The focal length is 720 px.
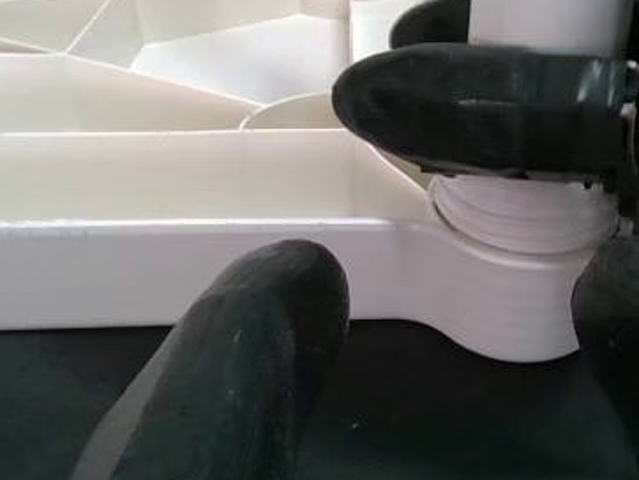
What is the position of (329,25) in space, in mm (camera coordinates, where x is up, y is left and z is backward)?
(93, -5, -316)

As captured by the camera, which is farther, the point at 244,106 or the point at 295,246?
the point at 244,106

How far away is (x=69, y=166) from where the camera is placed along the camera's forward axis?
0.17 meters

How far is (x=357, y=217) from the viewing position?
0.573 feet

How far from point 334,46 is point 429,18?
124 mm

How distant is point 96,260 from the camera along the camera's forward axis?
0.18m

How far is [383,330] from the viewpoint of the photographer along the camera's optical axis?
0.655ft

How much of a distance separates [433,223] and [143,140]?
6.9 centimetres

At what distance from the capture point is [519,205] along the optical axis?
0.15 m

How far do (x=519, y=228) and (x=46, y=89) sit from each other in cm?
12.7

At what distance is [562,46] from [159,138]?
89mm

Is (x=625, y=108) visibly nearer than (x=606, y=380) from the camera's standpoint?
No

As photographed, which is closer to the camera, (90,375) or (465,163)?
(465,163)

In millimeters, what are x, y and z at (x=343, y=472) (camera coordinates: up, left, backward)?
(-53, -6, -165)

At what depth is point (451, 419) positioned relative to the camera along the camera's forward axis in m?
0.17

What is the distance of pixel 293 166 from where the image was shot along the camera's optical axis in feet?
0.55

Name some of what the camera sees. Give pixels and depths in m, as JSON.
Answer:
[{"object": "socket", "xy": [511, 293], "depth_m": 0.168}]

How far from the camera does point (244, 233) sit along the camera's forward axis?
0.581 ft
